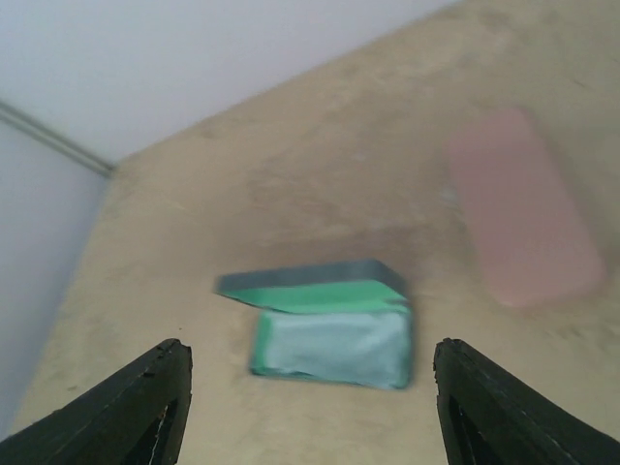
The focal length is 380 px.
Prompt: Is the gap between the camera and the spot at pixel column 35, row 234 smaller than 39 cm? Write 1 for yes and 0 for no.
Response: 0

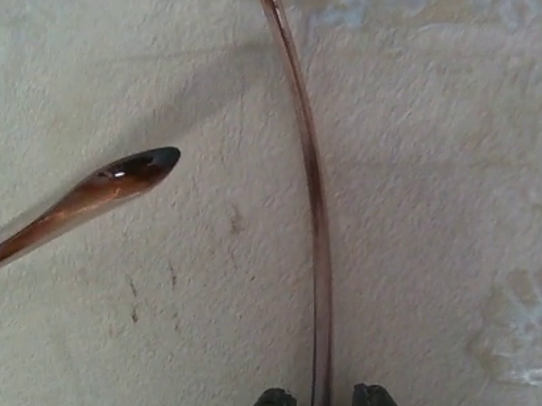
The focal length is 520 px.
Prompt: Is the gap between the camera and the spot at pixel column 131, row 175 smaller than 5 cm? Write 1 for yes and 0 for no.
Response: 0

